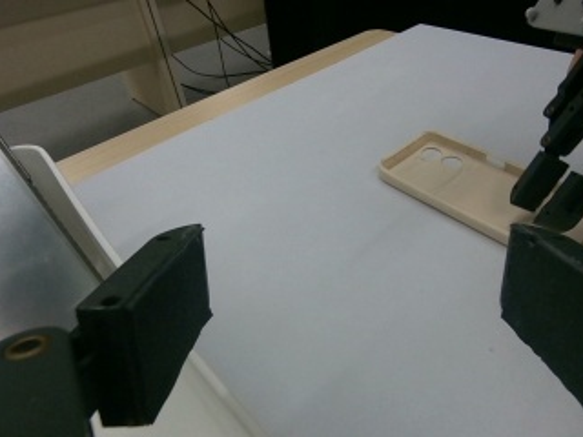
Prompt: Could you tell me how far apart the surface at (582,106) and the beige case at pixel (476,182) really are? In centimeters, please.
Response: 9.7 centimeters.

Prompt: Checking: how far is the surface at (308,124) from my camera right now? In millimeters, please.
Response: 418 millimeters.

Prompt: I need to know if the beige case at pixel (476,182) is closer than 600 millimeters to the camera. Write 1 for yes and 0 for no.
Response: 1

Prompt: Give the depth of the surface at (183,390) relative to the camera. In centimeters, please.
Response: 21.4 centimeters.

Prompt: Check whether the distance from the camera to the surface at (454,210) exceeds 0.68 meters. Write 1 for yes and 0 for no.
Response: 0

